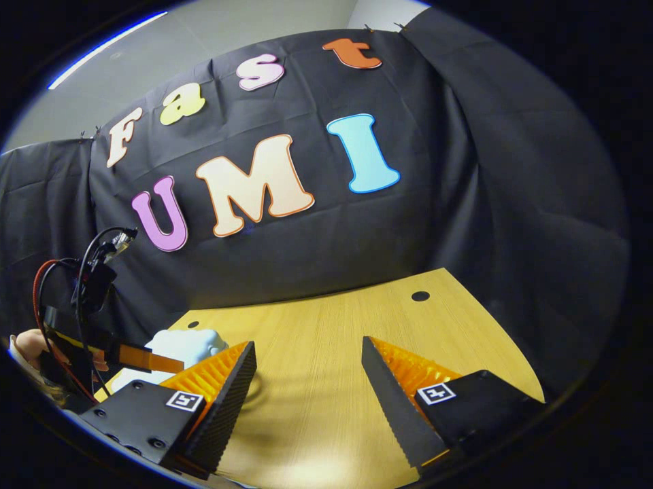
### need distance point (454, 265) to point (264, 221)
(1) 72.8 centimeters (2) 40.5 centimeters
(1) 72.8 centimeters

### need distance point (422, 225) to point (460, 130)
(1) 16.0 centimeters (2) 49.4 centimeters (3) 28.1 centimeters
(2) 49.4 centimeters

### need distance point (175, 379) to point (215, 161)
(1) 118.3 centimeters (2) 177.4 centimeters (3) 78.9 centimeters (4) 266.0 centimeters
(3) 78.9 centimeters

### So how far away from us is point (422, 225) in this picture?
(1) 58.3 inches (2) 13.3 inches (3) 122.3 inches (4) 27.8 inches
(4) 27.8 inches

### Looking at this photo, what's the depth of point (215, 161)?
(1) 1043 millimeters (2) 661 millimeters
(2) 661 millimeters

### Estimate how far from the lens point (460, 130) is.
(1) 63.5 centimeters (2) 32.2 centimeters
(1) 63.5 centimeters

